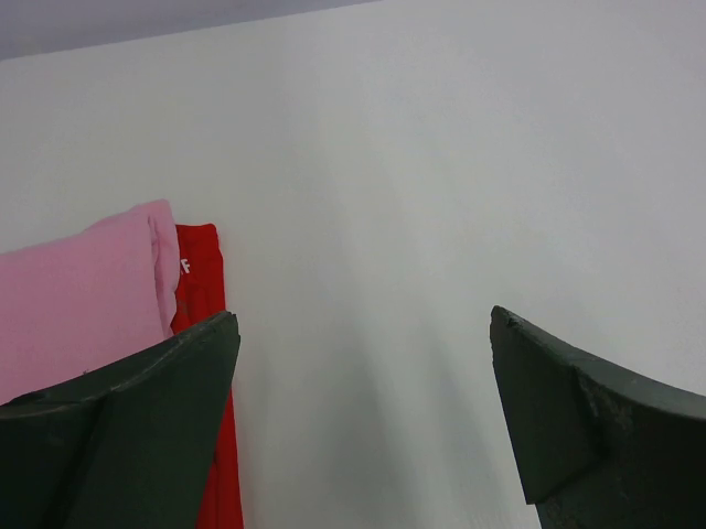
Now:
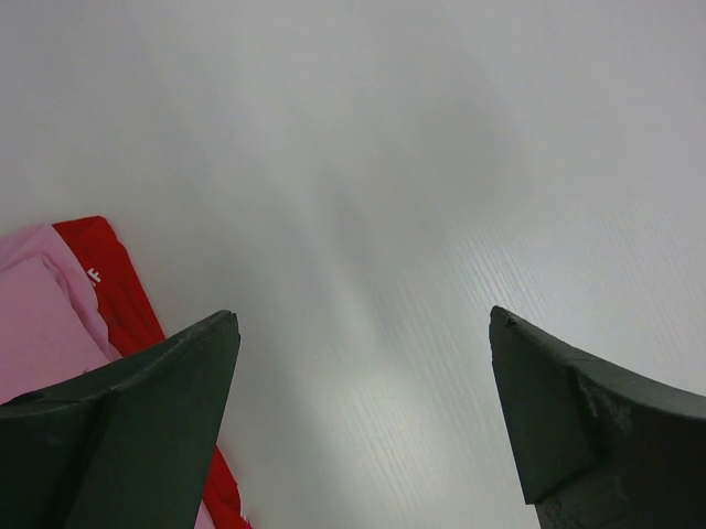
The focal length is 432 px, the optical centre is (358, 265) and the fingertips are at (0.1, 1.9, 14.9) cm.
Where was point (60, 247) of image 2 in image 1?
[168, 219]
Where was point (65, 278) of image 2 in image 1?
[159, 247]
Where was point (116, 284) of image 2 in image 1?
[200, 286]
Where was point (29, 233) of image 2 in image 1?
[149, 202]
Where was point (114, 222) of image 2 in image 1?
[222, 235]
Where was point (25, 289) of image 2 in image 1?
[122, 240]
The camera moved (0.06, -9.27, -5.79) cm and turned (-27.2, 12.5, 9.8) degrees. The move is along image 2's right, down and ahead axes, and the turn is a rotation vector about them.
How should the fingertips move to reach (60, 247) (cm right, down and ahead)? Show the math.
Same point in image 1: (168, 219)
Lens distortion: small
With the camera's turn undone = (168, 219) rotated by (27.2, -12.5, -9.8) degrees = (-39, 14)
Parallax in y = 14 − 247 = -233 px
Pixels from centre = 14 − 265 = -251 px
Depth = (focal length × move down − pixels from centre × move ahead) / parallax = (432 × (-9.27) − (-251) × (-5.79)) / (-233) = (-4004.64 − 1453.29) / (-233) = -5457.93 / (-233) = 23.4 cm
Right of the camera ≈ -16.4 cm
Down from the camera ≈ -1.0 cm
From the fingertips = (right, down, depth) − fingertips = (-16.4, -1.0, 23.4) − (0.1, 1.9, 14.9) = (-16.5, -2.9, 8.5) cm
Would the fingertips close on that exact spot? no
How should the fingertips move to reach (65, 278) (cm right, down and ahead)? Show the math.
Same point in image 1: (159, 247)
Lens distortion: small
With the camera's turn undone = (159, 247) rotated by (27.2, -12.5, -9.8) degrees = (-32, 57)
Parallax in y = 57 − 278 = -221 px
Pixels from centre = 57 − 265 = -208 px
Depth = (focal length × move down − pixels from centre × move ahead) / parallax = (432 × (-9.27) − (-208) × (-5.79)) / (-221) = (-4004.64 − 1204.32) / (-221) = -5208.96 / (-221) = 23.6 cm
Right of the camera ≈ -16.3 cm
Down from the camera ≈ 0.7 cm
From the fingertips = (right, down, depth) − fingertips = (-16.3, 0.7, 23.6) − (0.1, 1.9, 14.9) = (-16.4, -1.2, 8.7) cm
Would the fingertips close on that exact spot? no
